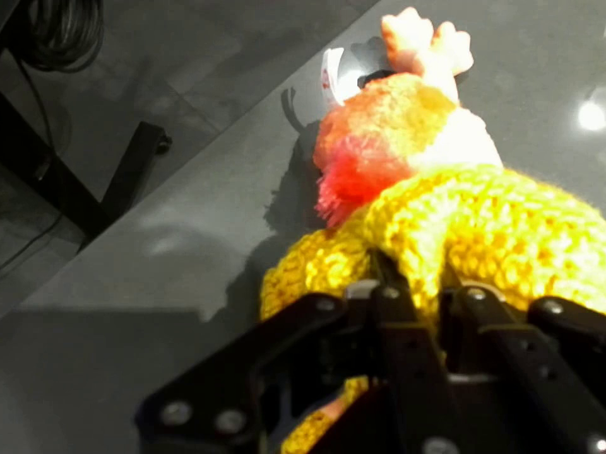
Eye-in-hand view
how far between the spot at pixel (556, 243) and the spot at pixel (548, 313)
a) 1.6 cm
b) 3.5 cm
b
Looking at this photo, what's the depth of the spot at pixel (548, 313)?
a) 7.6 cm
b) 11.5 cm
b
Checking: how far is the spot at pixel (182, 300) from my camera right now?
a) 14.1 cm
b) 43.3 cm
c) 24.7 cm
c
